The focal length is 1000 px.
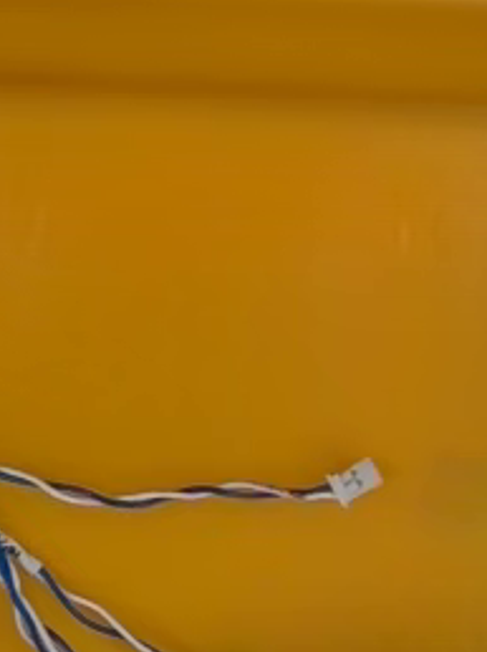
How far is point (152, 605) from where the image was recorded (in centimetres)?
17.6

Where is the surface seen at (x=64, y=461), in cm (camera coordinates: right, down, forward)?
(-3.1, 2.4, 17.0)

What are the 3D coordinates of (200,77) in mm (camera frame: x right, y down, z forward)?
(-7, -37, 155)

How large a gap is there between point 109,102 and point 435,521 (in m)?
0.092

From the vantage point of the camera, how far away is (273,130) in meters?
0.167

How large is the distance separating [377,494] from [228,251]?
51mm

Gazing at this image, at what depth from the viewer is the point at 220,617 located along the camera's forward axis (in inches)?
7.01

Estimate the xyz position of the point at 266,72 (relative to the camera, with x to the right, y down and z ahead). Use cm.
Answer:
(0.3, -3.7, 15.3)

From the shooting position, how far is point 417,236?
0.565ft

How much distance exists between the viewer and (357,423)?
0.576 ft

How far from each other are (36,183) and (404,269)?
0.207 ft

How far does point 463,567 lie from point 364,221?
0.214 ft

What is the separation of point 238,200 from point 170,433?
4.1 cm

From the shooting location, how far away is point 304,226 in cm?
17.0

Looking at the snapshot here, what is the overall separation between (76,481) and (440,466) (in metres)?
0.064

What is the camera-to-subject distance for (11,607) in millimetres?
173

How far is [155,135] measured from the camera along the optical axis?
164mm

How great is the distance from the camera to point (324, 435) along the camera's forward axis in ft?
0.575
